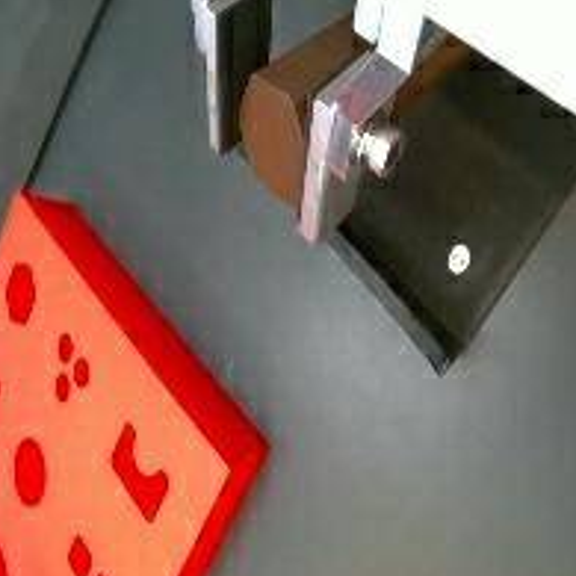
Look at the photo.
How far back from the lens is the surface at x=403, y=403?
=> Approximately 26.2 cm.
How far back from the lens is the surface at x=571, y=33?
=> Approximately 6.2 cm.
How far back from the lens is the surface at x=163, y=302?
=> Approximately 33.0 cm.
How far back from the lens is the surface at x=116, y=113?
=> Approximately 35.3 cm.
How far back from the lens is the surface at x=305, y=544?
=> Approximately 28.3 cm.
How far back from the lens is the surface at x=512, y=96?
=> Approximately 22.6 cm.
